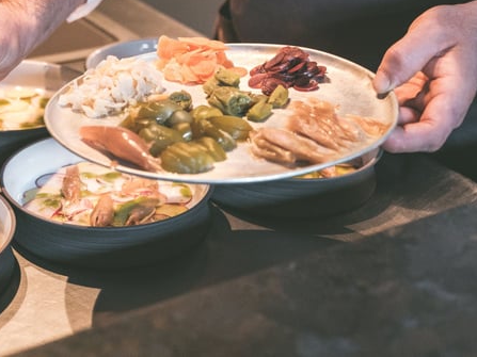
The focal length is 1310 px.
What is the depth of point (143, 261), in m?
1.120
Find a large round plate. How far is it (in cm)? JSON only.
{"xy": [242, 159], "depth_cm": 104.2}
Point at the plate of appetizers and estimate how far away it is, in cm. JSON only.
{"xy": [220, 113], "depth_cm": 109.9}
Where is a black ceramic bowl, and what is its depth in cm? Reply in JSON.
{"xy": [94, 237], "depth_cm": 110.3}
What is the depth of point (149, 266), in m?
1.127
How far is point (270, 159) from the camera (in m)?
1.030
